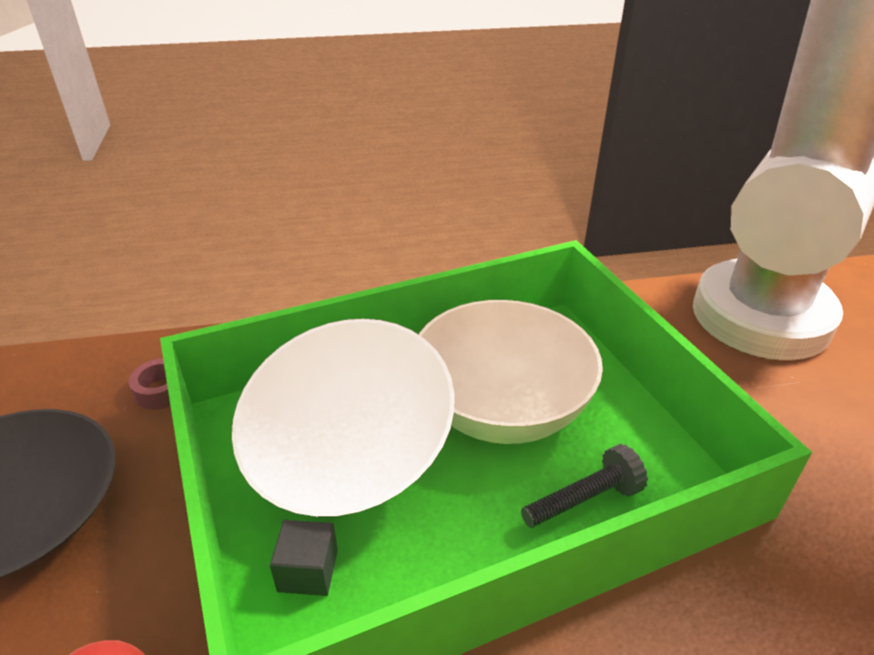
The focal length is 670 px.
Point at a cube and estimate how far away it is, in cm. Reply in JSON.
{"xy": [304, 558], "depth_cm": 43.3}
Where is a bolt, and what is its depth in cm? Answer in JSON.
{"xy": [613, 475], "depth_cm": 49.8}
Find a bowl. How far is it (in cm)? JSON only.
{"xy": [514, 368], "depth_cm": 61.6}
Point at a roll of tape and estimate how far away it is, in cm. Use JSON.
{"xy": [147, 378], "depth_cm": 60.8}
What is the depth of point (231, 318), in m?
2.086
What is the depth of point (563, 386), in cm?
58.5
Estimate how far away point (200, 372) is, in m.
0.575
